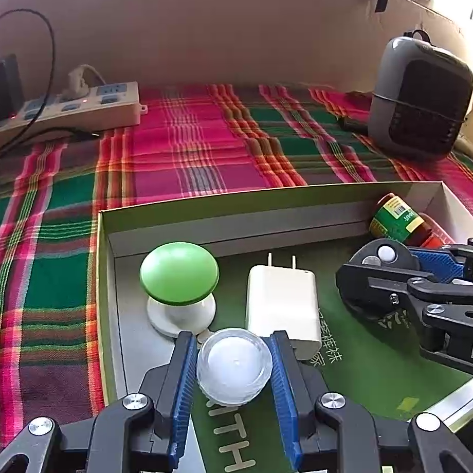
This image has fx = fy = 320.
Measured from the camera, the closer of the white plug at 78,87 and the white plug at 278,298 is the white plug at 278,298.
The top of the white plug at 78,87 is 0.05 m above the table.
